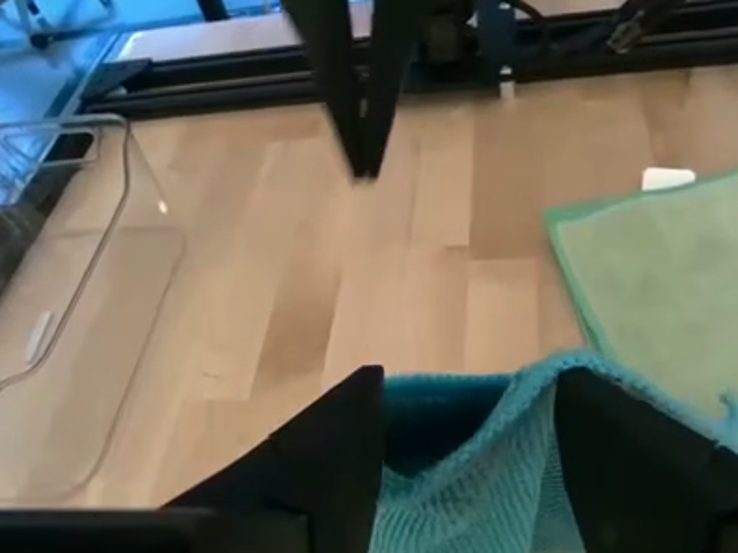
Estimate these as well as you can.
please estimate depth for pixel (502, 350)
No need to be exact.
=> The distance from the camera to pixel (502, 350) is 0.38 m.
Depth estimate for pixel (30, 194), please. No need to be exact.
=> Looking through the camera, pixel (30, 194) is about 0.57 m away.
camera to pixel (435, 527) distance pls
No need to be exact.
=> Along the camera's viewing axis, pixel (435, 527) is 0.11 m out.
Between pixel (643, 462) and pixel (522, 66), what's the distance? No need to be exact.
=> distance from pixel (643, 462) to pixel (522, 66) is roughly 0.51 m
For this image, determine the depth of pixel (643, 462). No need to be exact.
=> In camera coordinates, pixel (643, 462) has a depth of 0.07 m.
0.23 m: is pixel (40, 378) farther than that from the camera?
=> Yep.
